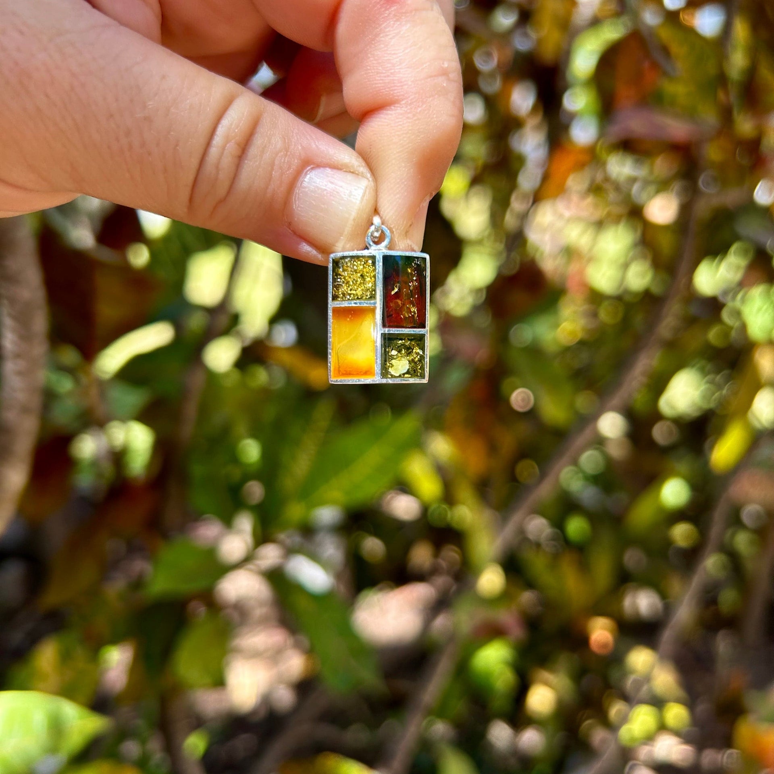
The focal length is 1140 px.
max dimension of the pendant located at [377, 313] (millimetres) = 23
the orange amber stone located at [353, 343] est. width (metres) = 0.006
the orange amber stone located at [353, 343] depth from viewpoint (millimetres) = 163
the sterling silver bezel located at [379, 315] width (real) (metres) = 0.014
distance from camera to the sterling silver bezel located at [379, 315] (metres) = 0.161
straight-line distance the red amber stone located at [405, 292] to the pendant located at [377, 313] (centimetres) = 0.5
